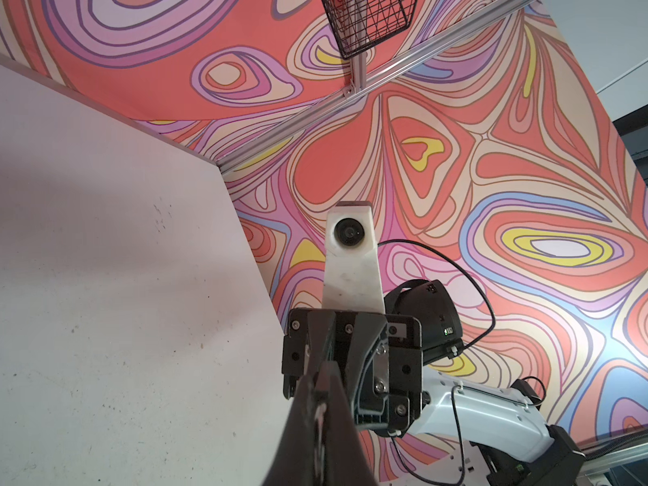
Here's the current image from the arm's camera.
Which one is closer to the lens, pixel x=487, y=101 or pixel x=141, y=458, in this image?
Pixel x=141, y=458.

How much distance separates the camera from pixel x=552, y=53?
About 69.4 cm.

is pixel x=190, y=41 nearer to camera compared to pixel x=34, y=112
Nope.

